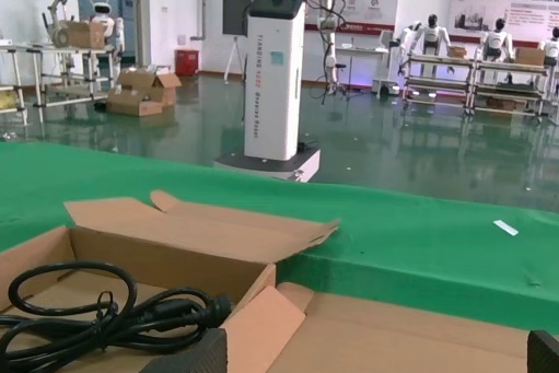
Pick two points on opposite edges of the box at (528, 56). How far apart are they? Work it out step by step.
Actual span ≈ 35.4 cm
Edges: (517, 55), (544, 58)
Span in the image = sqrt((544 - 517)^2 + (58 - 55)^2) = 27 px
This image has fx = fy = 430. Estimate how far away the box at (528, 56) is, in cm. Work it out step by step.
Distance from the camera = focal length * actual span / span in the image = 430 * 35.4 / 27 = 563.8 cm
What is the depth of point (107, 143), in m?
3.63
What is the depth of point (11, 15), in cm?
439.5
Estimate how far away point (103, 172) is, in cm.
79.0
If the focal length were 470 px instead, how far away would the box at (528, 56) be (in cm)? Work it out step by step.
Distance from the camera = focal length * actual span / span in the image = 470 * 35.4 / 27 = 616.2 cm
